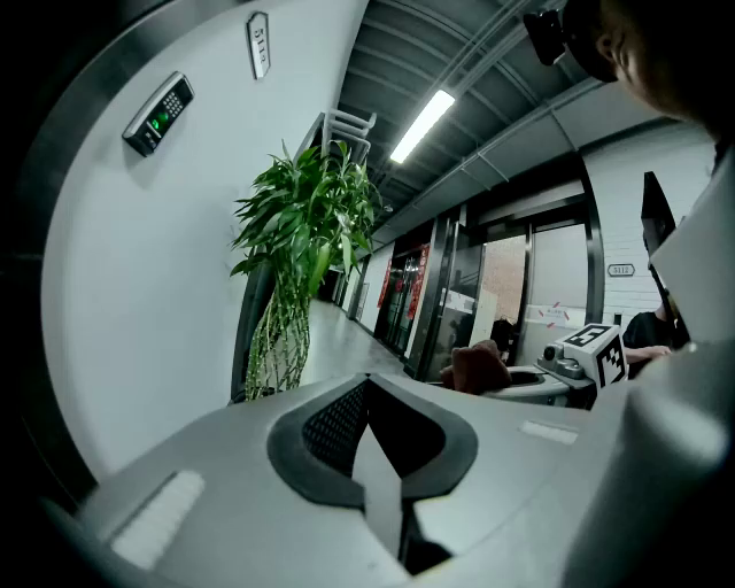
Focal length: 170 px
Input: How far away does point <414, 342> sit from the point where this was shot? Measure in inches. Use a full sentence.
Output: The z-distance from the camera to point <414, 342> is 124.3 inches.
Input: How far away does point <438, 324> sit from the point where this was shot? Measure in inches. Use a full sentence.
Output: The z-distance from the camera to point <438, 324> is 91.3 inches.
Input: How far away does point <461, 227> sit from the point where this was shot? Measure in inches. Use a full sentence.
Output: The z-distance from the camera to point <461, 227> is 99.2 inches.
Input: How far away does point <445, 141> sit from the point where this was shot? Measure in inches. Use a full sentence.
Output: The z-distance from the camera to point <445, 141> is 70.3 inches.
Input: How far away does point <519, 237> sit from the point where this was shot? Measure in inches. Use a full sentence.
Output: The z-distance from the camera to point <519, 237> is 82.4 inches.
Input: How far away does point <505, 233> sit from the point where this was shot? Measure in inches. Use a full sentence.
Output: The z-distance from the camera to point <505, 233> is 88.5 inches.
